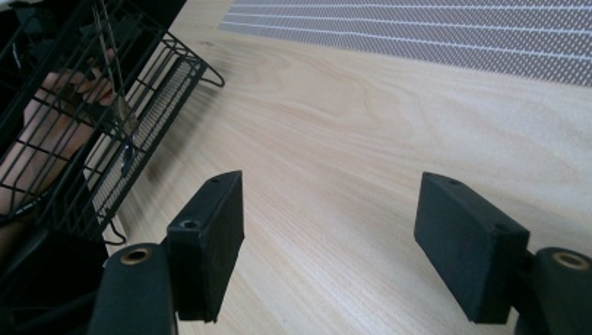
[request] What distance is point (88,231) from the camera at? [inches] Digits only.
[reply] 12.0
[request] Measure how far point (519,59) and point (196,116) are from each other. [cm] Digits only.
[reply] 28.8
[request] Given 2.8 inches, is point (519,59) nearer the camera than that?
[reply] no
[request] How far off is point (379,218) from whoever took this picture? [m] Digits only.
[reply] 0.164
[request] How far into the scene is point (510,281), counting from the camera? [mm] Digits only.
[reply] 68
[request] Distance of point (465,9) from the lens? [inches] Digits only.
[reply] 7.2
